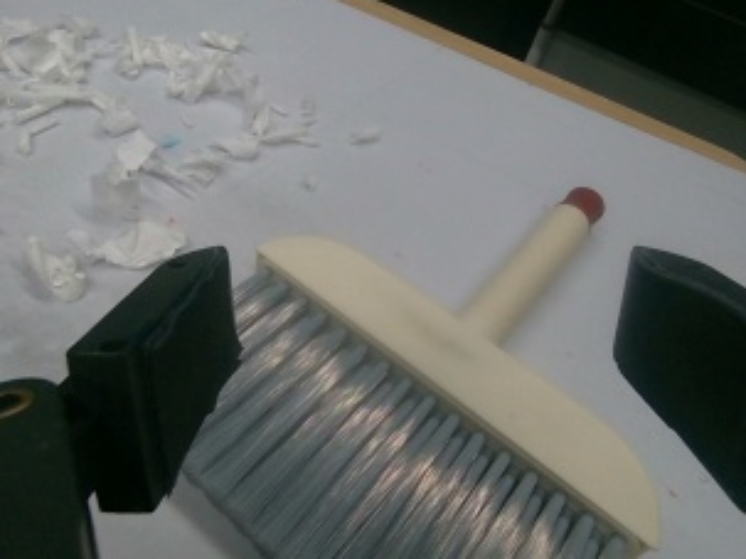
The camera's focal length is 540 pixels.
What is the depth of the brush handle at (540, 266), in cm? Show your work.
Real size ~ 2.1 cm
Edge pixels: (520, 248), (553, 277)
Apparent size = sqrt((553 - 520)**2 + (277 - 248)**2) = 44 px
Distance = focal length * real size / apparent size = 540 * 2.1 / 44 = 25.8 cm
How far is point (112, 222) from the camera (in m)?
0.225
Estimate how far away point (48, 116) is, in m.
0.264
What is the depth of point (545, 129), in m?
0.386
